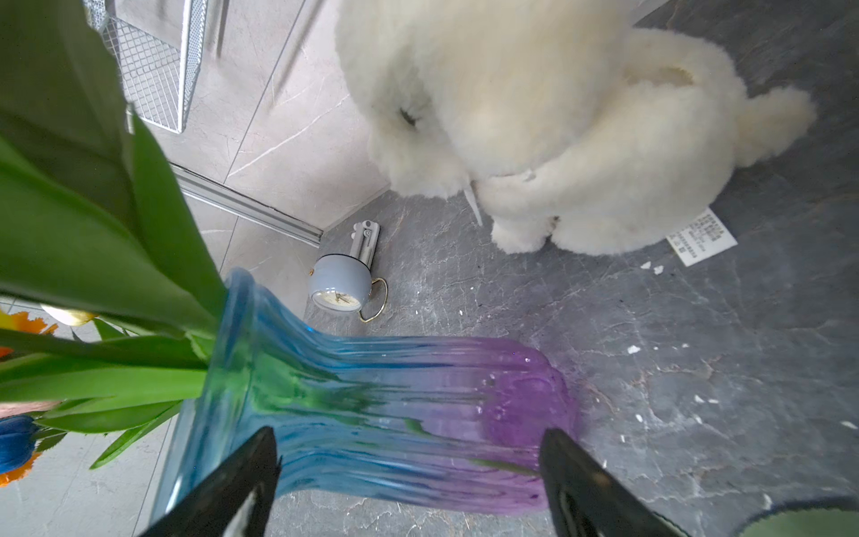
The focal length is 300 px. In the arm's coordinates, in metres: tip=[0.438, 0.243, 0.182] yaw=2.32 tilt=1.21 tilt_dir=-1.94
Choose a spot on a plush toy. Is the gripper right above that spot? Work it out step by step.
Plush toy: at (534, 117)
Spot straight below the gripper: (614, 454)
Offset right in the picture ~ 0.060 m (as if seen from straight overhead; perspective puts the point's pixel left of the landing spot)
Offset up in the picture ~ 0.086 m
Picture right, in the arm's axes = (cos(yaw), sin(yaw)) = (cos(2.32), sin(2.32)) = (-0.681, 0.732)
Picture up, in the arm's axes = (-sin(yaw), cos(yaw)) = (-0.732, -0.681)
Move = offset right * picture right + offset up * picture up = 0.060 * (-0.681, 0.732) + 0.086 * (-0.732, -0.681) = (-0.104, -0.015) m
Target = tip + move = (0.438, 0.243) + (-0.104, -0.015) = (0.334, 0.228) m
Distance to move = sqrt((-0.104)**2 + (-0.015)**2) = 0.105 m
Lined up (within 0.02 m)? 0.105 >= 0.02, so no
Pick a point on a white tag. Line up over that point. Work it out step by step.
White tag: at (702, 237)
Spot straight below the gripper: (614, 454)
Offset right in the picture ~ 0.084 m
Offset up in the picture ~ 0.106 m
Picture right, in the arm's axes = (cos(yaw), sin(yaw)) = (cos(2.32), sin(2.32)) = (-0.681, 0.732)
Picture up, in the arm's axes = (-sin(yaw), cos(yaw)) = (-0.732, -0.681)
Move = offset right * picture right + offset up * picture up = 0.084 * (-0.681, 0.732) + 0.106 * (-0.732, -0.681) = (-0.135, -0.011) m
Target = tip + move = (0.438, 0.243) + (-0.135, -0.011) = (0.303, 0.232) m
Distance to move = sqrt((-0.135)**2 + (-0.011)**2) = 0.135 m
Lined up before the move (within 0.02 m)? 0.135 >= 0.02, so no
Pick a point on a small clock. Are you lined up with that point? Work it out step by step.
Small clock: at (337, 298)
Spot straight below the gripper: (614, 454)
Offset right in the picture ~ -0.279 m
Offset up in the picture ~ 0.177 m
Picture right, in the arm's axes = (cos(yaw), sin(yaw)) = (cos(2.32), sin(2.32)) = (-0.681, 0.732)
Picture up, in the arm's axes = (-sin(yaw), cos(yaw)) = (-0.732, -0.681)
Move = offset right * picture right + offset up * picture up = -0.279 * (-0.681, 0.732) + 0.177 * (-0.732, -0.681) = (0.060, -0.325) m
Target = tip + move = (0.438, 0.243) + (0.060, -0.325) = (0.498, -0.082) m
Distance to move = sqrt(0.060**2 + (-0.325)**2) = 0.330 m
Lined up (within 0.02 m)? 0.330 >= 0.02, so no
